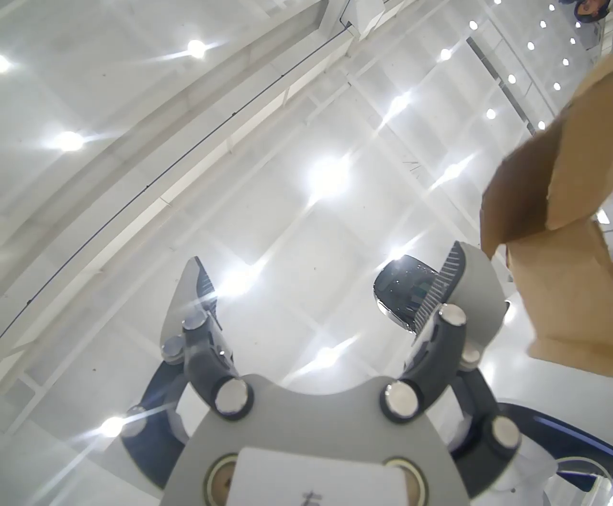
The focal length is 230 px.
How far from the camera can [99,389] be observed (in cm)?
330.3

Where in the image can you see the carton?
[566, 269]

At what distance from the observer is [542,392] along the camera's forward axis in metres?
0.284

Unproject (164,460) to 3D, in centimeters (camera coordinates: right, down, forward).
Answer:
(-4.6, 6.6, 6.3)

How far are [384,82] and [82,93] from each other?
4514mm

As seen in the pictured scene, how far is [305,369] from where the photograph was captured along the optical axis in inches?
150.70

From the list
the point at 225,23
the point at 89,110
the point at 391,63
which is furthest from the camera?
the point at 391,63

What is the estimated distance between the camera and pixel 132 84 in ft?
8.755

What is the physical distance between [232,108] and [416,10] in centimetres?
406.4

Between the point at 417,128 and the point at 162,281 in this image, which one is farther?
the point at 417,128

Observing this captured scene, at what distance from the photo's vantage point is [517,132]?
4353 millimetres

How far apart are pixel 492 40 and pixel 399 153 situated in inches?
123.40

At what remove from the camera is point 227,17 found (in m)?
2.999

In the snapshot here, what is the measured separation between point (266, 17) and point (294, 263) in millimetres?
3775

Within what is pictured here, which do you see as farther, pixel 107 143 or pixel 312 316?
pixel 312 316

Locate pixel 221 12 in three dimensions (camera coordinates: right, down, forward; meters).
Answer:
(-1.337, -3.223, 2.947)

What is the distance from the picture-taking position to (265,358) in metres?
3.780

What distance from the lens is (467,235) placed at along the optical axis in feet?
13.694
